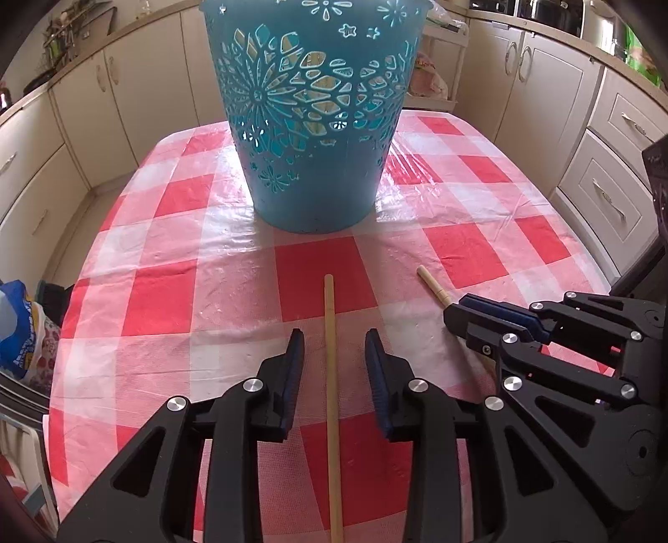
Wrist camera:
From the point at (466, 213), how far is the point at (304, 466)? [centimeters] Around 22.0 centimeters, point to point.
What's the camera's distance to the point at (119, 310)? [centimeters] It's roughly 13.1 centimeters from the lens.
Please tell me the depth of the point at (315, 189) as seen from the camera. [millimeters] 145 millimeters, roughly.
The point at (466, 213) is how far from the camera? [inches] Around 7.9 inches.
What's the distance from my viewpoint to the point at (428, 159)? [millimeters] Depth: 250 millimeters.
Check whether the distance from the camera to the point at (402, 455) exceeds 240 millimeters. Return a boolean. False
